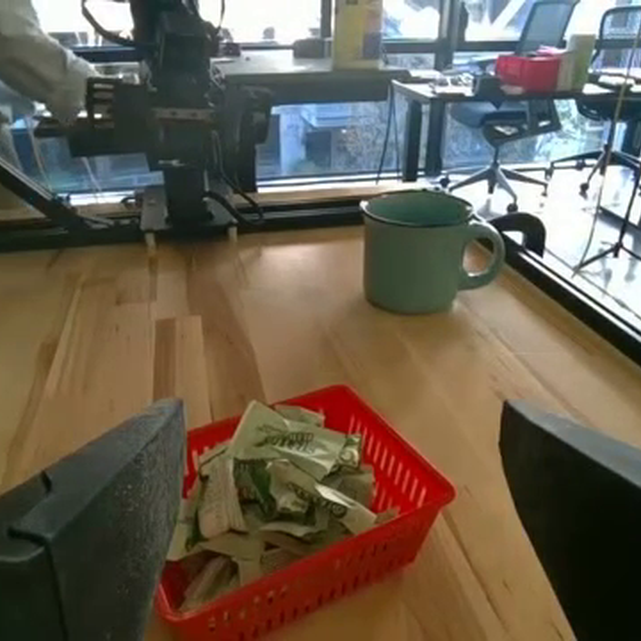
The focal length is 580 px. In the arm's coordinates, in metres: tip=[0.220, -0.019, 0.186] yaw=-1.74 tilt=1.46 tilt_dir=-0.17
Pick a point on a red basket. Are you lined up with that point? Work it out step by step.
Red basket: at (371, 554)
Going straight down, the gripper lands: below the picture
Error right in the picture ≈ 0.019 m
Error up in the picture ≈ 0.114 m
Picture right, in the arm's axes = (cos(yaw), sin(yaw)) = (cos(-1.74), sin(-1.74)) = (-0.168, -0.986)
Picture up, in the arm's axes = (-sin(yaw), cos(yaw)) = (0.986, -0.168)
Move = error right * picture right + error up * picture up = 0.019 * (-0.168, -0.986) + 0.114 * (0.986, -0.168) = (0.109, -0.038) m
Target = tip + move = (0.220, -0.019) + (0.109, -0.038) = (0.329, -0.057) m
Length of the move = sqrt(0.109^2 + (-0.038)^2) = 0.115 m
Lined up (within 0.02 m)? 0.115 >= 0.02, so no
